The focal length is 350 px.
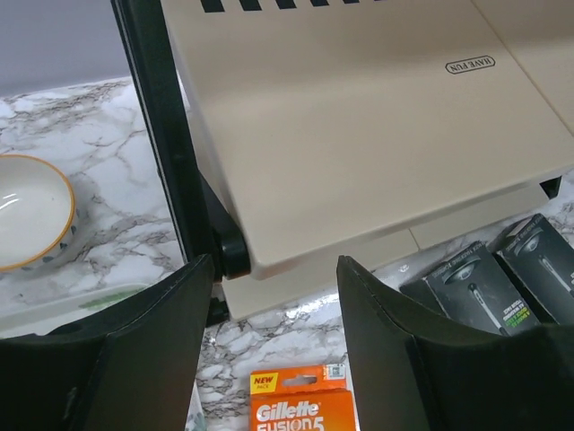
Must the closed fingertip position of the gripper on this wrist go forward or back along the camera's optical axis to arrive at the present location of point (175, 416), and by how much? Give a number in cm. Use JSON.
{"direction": "back", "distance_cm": 4.9}

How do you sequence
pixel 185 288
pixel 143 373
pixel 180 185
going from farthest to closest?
pixel 180 185 > pixel 185 288 > pixel 143 373

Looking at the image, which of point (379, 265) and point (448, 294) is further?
point (379, 265)

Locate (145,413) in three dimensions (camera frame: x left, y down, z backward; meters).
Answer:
(0.033, 0.044, -0.080)

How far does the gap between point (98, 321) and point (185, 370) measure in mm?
39

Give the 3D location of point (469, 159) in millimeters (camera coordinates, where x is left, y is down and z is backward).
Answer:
(-106, -35, -204)

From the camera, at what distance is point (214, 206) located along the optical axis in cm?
17.5

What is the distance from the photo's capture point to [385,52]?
0.741 feet

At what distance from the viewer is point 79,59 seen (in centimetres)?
41.0

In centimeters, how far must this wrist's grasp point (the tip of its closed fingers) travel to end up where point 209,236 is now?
3.1

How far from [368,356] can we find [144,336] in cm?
5.7

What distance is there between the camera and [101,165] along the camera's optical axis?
39.8cm

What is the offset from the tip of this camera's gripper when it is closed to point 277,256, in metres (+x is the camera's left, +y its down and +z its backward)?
(-0.001, -0.002, -0.012)

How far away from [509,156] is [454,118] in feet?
0.133

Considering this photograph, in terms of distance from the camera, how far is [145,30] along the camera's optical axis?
0.368ft

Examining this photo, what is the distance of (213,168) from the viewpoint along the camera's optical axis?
0.182 meters

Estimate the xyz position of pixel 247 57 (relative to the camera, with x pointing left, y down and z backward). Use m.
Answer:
(0.024, -0.094, -0.203)

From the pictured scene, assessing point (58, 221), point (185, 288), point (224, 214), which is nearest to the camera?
point (185, 288)

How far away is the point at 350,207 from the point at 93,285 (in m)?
0.295

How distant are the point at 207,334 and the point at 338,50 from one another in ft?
0.938

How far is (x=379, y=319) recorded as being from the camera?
8.2 cm

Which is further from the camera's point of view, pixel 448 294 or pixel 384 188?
pixel 448 294

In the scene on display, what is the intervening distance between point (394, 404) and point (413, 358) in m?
0.018

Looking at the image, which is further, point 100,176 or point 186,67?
point 100,176

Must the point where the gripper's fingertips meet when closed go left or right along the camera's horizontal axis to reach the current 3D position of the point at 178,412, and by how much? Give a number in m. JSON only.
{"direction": "left", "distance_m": 0.026}

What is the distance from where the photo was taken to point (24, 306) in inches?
12.99

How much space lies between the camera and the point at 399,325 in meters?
0.077
